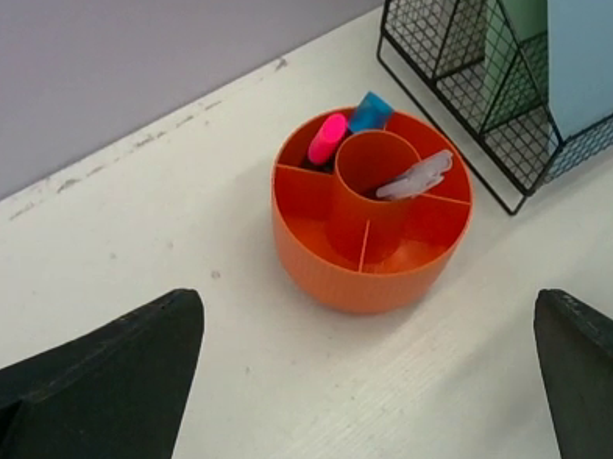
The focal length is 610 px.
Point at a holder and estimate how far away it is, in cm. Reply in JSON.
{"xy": [418, 231], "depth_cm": 48.2}
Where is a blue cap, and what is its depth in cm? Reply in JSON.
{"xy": [373, 111], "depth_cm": 46.4}
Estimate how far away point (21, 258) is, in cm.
47.1
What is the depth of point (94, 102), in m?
0.490
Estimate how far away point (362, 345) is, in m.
0.483
